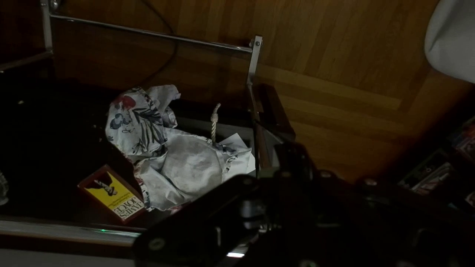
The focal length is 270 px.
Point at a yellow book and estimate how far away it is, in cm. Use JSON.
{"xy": [120, 198], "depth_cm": 80.4}
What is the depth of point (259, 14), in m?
1.030
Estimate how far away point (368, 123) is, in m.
1.267
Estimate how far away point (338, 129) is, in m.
1.276
